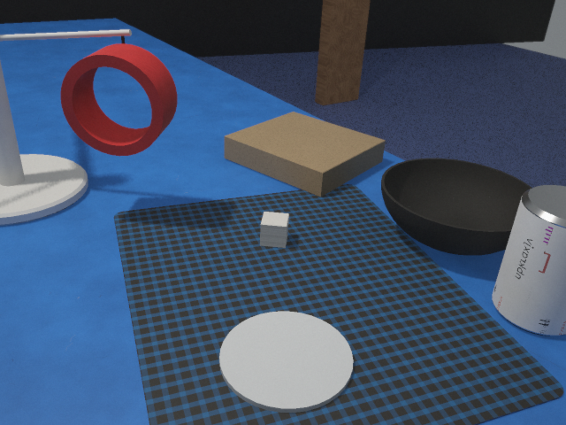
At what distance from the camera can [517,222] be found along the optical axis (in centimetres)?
43.2

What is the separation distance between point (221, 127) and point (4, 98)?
0.334 meters

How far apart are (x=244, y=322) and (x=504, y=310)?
0.224 meters

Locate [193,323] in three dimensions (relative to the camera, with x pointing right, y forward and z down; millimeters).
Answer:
(-73, 436, 91)

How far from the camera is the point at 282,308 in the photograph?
45.8 centimetres

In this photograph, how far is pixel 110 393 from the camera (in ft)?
1.221

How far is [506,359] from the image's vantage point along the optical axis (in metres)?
0.415

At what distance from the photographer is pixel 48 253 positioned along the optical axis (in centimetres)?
51.5

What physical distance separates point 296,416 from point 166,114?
302 mm

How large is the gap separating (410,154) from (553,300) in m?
2.115

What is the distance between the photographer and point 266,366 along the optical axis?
0.393m

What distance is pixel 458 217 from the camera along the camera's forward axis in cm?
60.6

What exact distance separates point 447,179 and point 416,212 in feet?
0.198

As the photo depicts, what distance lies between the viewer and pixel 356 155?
0.678m

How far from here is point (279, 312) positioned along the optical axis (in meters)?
0.447

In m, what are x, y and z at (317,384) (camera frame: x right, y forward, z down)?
(0.025, 0.380, 0.123)

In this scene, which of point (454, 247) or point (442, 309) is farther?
point (454, 247)

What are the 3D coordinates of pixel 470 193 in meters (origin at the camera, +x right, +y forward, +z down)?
(0.220, 0.620, -0.022)

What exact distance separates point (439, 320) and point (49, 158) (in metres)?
0.503
